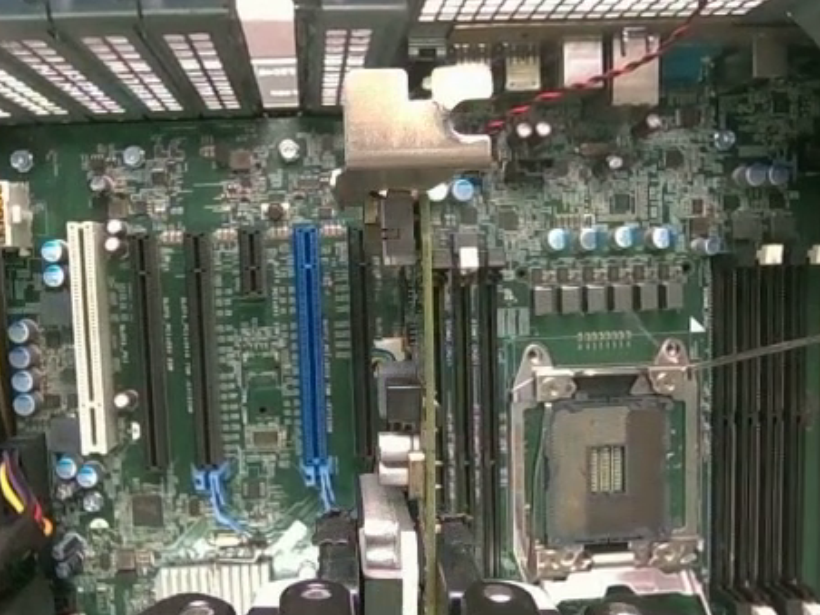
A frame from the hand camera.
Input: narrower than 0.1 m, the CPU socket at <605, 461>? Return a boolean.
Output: True
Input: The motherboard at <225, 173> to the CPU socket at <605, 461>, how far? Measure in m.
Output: Just about 0.186 m.
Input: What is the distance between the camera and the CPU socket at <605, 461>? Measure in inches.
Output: Depth: 11.1 in.
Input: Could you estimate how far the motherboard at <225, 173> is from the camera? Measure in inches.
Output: Its depth is about 10.6 in.
